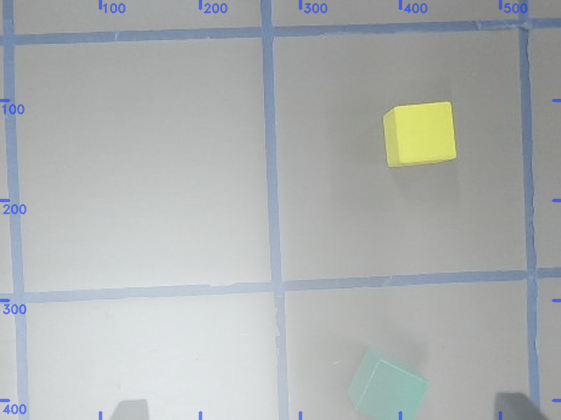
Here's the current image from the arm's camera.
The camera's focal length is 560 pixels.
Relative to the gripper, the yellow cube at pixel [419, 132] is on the right.
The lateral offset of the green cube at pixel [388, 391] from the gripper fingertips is 8.3 centimeters right.
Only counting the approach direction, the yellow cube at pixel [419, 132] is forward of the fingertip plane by 33.4 centimeters.
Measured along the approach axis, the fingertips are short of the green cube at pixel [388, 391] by 30.7 centimeters.
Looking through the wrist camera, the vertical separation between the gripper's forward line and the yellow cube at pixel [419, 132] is 8.4 centimeters up.
